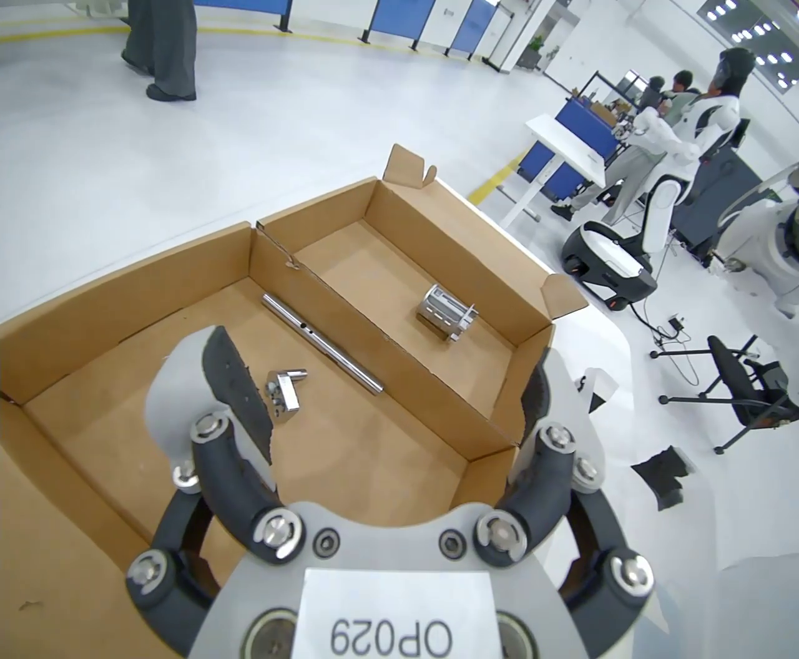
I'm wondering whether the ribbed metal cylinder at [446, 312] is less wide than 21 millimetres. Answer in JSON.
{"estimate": false}
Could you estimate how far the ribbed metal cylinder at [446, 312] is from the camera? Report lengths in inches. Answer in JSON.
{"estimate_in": 14.0}
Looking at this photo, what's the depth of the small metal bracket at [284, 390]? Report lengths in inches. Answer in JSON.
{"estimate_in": 9.4}
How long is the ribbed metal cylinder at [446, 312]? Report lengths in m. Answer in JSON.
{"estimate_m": 0.064}
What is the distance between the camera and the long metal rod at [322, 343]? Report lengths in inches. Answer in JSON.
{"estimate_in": 11.6}
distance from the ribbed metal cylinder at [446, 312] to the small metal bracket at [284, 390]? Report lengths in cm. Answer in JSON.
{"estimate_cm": 20.6}
